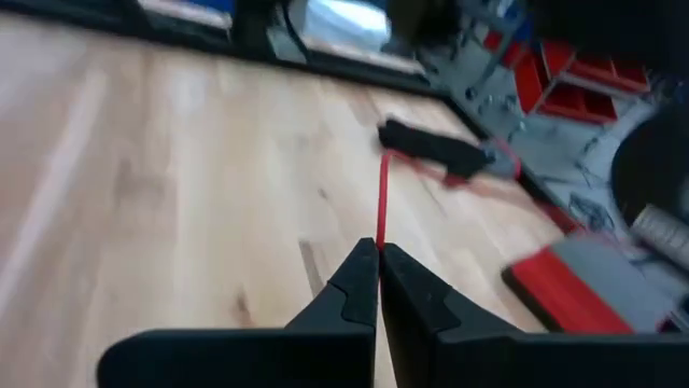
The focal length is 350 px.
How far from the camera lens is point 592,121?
3000mm

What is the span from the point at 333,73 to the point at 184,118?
272 mm

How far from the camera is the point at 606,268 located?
31.3cm

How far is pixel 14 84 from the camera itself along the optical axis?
0.31m

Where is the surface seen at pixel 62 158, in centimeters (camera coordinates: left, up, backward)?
(21.8, 2.8, -26.6)

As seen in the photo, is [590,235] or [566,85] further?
[566,85]

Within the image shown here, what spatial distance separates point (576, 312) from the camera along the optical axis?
0.29 m

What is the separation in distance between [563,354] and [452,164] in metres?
0.45

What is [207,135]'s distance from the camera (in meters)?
0.35

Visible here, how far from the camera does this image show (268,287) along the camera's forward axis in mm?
246

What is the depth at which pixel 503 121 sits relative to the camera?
310.1cm

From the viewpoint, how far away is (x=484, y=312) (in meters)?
0.07

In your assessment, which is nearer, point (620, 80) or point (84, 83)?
point (84, 83)

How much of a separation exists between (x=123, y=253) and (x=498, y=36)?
361.8 centimetres

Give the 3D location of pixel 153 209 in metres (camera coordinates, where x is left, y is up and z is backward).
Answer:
(0.145, -0.011, -0.260)

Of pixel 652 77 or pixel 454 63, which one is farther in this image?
pixel 454 63

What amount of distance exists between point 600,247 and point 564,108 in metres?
3.02

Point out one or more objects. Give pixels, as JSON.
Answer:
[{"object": "thin red cord", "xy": [381, 205]}]
